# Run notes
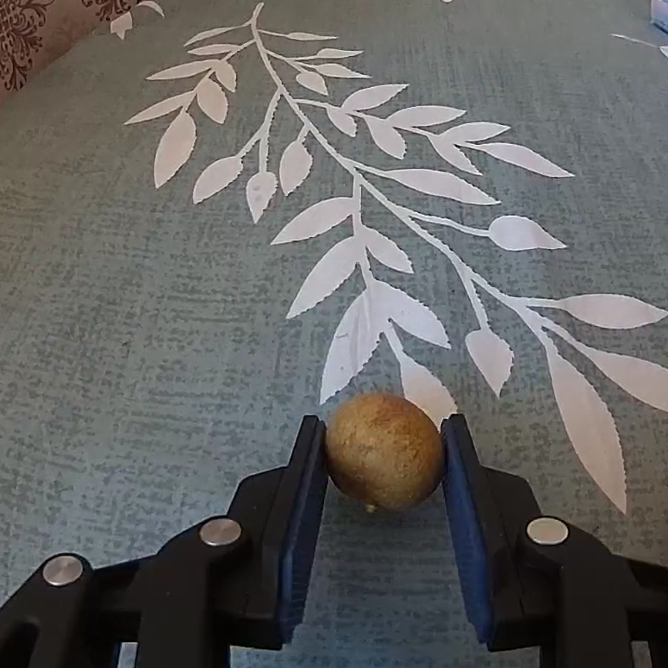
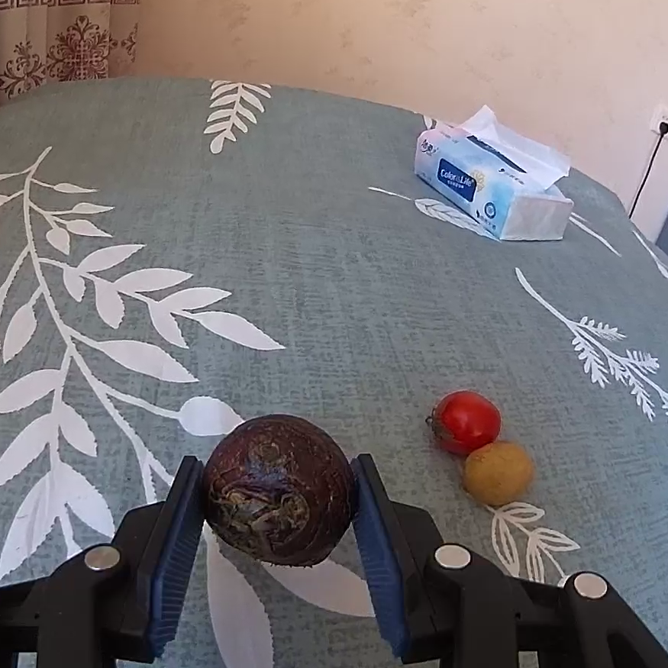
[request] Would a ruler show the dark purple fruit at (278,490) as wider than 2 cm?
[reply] yep
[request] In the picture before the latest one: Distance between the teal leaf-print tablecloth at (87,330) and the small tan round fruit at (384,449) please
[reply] ~10.9 cm
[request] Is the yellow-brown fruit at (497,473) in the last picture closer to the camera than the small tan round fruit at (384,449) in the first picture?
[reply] nope
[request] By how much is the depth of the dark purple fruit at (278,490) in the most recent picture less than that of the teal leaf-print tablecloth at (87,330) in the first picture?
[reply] 5.4 cm
